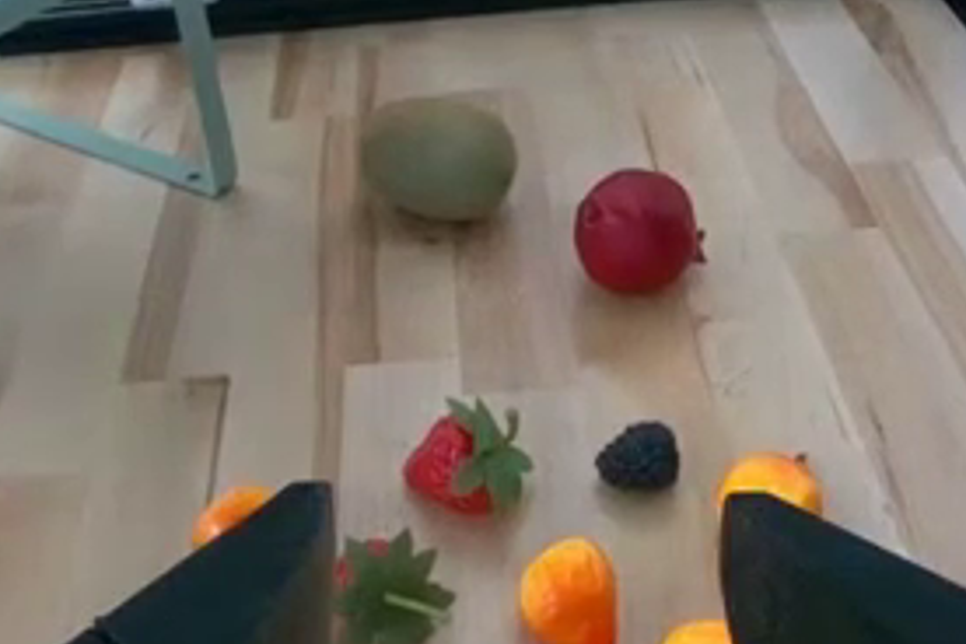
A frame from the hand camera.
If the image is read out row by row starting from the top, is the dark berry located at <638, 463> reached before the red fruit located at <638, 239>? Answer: No
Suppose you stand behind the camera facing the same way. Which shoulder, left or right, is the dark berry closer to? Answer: Right
